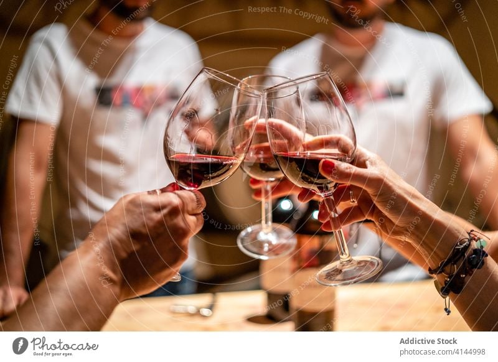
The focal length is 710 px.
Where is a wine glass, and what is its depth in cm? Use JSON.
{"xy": [310, 143], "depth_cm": 65.2}
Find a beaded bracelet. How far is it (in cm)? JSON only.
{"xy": [460, 265], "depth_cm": 75.6}
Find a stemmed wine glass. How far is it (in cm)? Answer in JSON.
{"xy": [210, 129], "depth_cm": 67.4}
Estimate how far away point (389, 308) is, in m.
0.813
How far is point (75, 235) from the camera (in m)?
0.942
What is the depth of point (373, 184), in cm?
69.9
